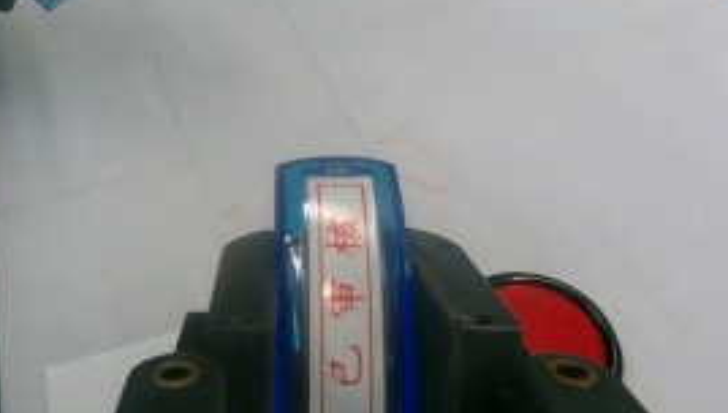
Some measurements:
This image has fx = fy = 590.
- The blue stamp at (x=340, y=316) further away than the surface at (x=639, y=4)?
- No.
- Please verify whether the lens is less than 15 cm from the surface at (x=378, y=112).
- No.
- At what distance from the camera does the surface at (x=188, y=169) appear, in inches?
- 12.2 in.
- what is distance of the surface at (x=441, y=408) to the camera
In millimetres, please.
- 78 mm.
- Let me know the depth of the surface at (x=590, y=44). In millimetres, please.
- 404 mm.
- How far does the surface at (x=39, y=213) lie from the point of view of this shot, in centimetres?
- 28.3 cm.
